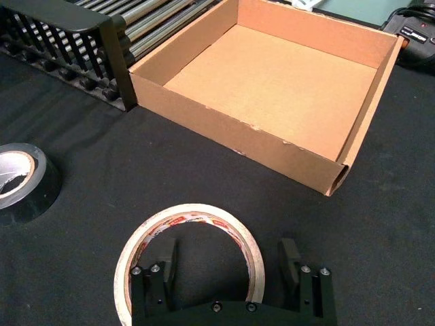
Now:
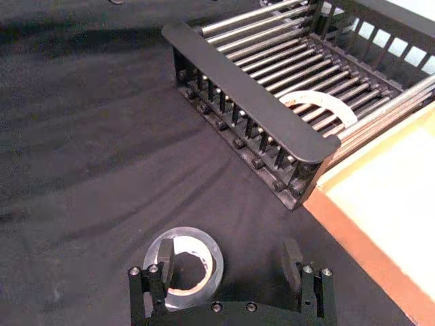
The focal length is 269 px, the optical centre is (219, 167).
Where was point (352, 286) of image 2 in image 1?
[188, 149]
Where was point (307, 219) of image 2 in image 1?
[143, 114]
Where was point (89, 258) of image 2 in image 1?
out of view
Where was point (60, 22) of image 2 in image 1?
out of view
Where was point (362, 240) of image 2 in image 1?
[179, 102]
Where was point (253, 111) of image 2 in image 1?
[29, 9]
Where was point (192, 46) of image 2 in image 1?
out of view
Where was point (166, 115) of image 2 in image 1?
out of view
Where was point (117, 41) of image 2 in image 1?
out of view
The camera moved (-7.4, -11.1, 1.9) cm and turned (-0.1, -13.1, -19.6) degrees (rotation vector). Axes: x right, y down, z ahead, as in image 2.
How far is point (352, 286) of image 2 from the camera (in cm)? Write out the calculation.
In image 1: (188, 149)
Lens distortion: small
Without the rotation = (188, 149) rotated by (0.1, 13.1, 19.6) degrees = (257, 150)
Shift in y = 150 - 286 = -136 px
Pixels from centre = 150 - 167 = -17 px
Depth = (focal length * move down - pixels from centre * move ahead) / shift = (269 * (-11.1) - (-17) * 1.9) / (-136) = (-2985.9 - (-32.3)) / (-136) = -2953.6 / (-136) = 21.7 cm
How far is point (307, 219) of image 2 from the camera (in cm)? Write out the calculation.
In image 1: (143, 114)
Lens distortion: small
Without the rotation = (143, 114) rotated by (0.1, 13.1, 19.6) degrees = (227, 104)
Shift in y = 104 - 219 = -115 px
Pixels from centre = 104 - 167 = -63 px
Depth = (focal length * move down - pixels from centre * move ahead) / shift = (269 * (-11.1) - (-63) * 1.9) / (-115) = (-2985.9 - (-119.7)) / (-115) = -2866.2 / (-115) = 24.9 cm
